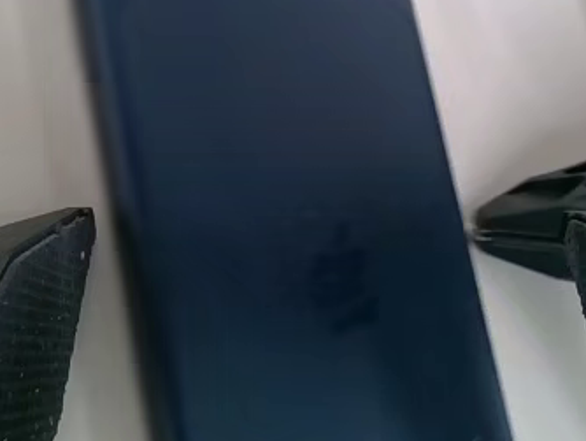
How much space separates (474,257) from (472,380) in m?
0.03

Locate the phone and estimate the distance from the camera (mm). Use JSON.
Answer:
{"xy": [285, 202], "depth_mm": 112}

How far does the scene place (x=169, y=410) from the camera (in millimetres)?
96

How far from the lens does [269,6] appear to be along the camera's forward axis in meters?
0.12

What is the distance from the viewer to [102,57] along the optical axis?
0.10m

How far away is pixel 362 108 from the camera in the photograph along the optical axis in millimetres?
128

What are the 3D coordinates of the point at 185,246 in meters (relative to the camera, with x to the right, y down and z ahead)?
(-0.016, 0.004, 0.100)

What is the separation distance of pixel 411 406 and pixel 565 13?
14.1cm

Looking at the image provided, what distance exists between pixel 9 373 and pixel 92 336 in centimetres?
2.5

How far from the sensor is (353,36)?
0.421 feet

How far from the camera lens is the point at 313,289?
4.46 inches

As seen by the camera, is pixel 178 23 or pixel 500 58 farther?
pixel 500 58

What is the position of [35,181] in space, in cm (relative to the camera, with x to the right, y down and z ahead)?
(-3.7, -0.5, 9.6)

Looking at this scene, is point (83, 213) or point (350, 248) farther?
point (350, 248)

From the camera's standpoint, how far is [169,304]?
98mm

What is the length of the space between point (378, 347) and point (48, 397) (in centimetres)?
5.8

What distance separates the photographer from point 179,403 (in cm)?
9.6
